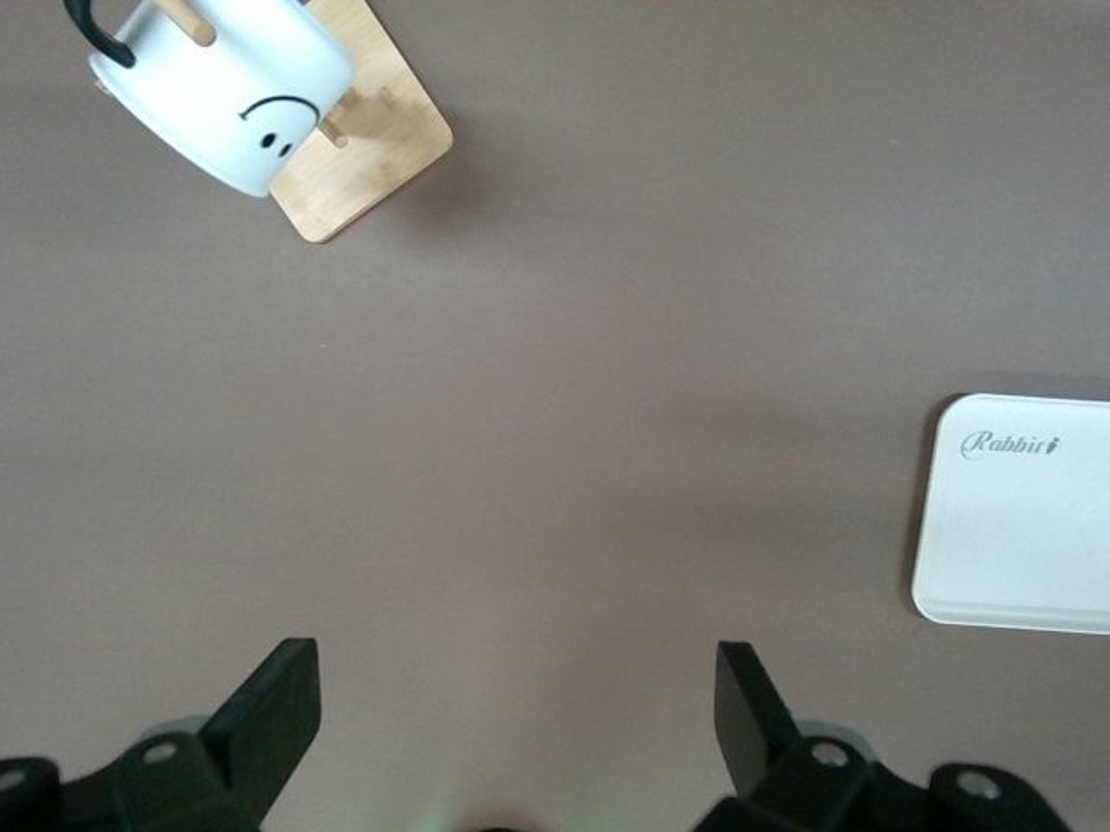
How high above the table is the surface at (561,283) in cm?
0.0
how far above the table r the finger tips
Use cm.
46.1
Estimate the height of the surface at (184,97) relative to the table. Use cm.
30.0
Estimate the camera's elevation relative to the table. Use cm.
61.2
